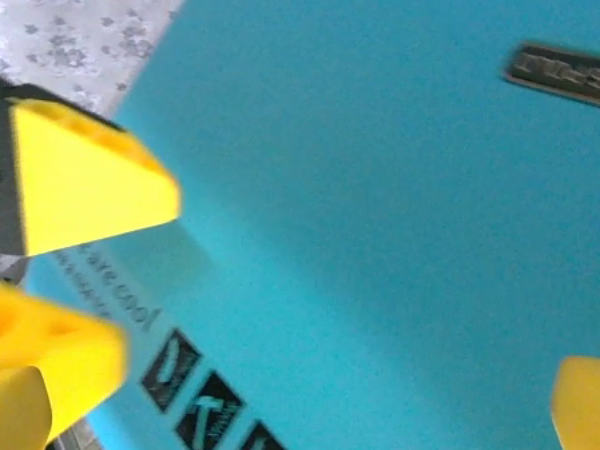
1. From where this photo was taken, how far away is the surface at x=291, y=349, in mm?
Roughly 182 mm.
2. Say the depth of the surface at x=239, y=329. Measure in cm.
Roughly 20 cm.
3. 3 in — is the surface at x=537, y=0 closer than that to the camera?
No.
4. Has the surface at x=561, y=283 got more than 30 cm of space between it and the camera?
No.
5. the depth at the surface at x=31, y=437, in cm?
Roughly 9 cm.
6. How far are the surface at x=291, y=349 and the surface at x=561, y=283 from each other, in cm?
Roughly 9 cm.
